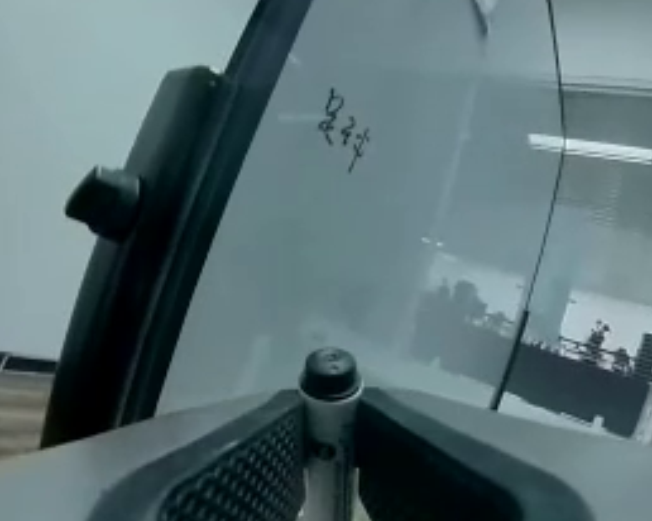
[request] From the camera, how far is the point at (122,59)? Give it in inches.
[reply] Its depth is about 65.3 in.
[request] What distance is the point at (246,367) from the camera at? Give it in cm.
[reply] Estimated at 19.4 cm.
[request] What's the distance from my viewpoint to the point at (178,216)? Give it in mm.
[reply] About 131 mm from the camera.
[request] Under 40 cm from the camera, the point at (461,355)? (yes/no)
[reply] no
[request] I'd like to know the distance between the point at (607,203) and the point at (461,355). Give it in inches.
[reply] 56.6 in
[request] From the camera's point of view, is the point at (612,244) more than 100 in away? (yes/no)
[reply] no
